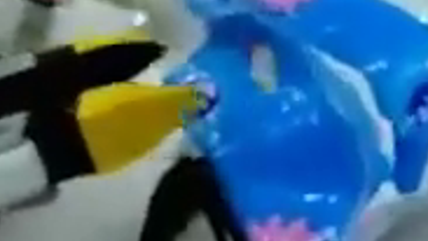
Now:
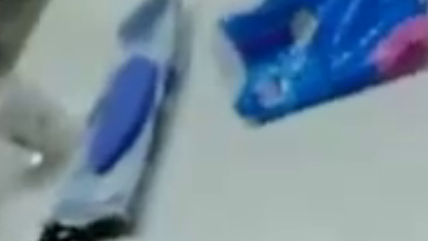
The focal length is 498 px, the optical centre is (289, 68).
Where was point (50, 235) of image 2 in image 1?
[179, 170]
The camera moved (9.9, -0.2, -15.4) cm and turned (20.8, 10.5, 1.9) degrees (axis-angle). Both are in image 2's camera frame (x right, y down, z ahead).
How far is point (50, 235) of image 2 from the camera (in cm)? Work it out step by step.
Match in image 1: (179, 170)
Lens distortion: too large to triangulate
Depth by eye ≈ 33.1 cm
